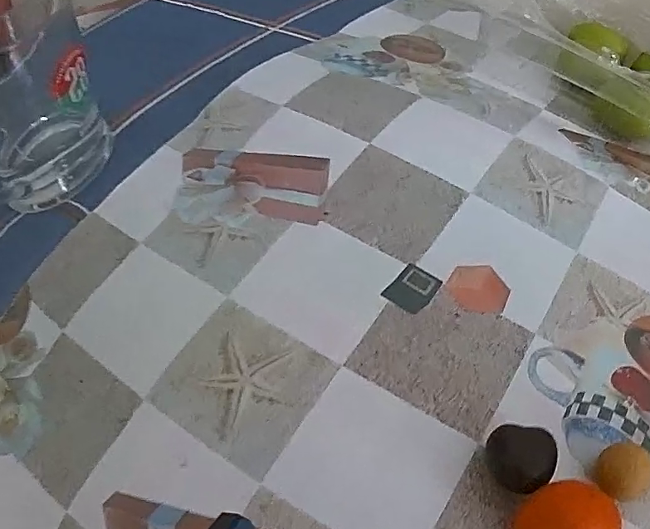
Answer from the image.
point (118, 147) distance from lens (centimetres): 32.2
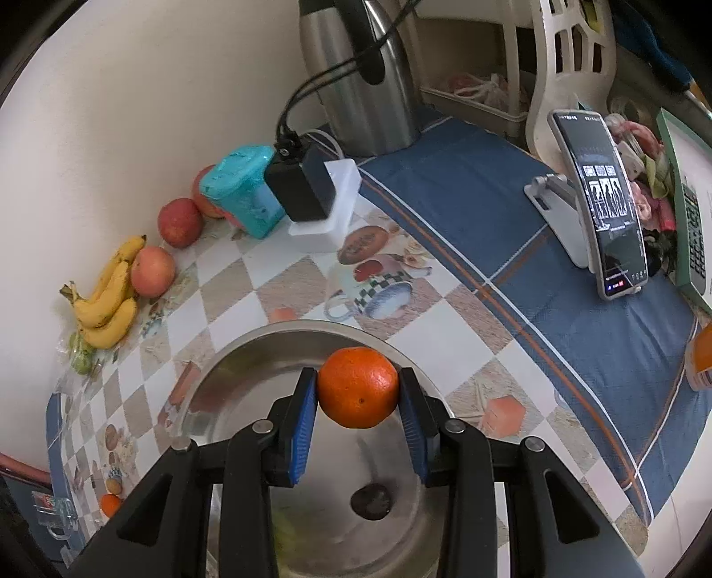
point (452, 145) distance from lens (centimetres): 29.1
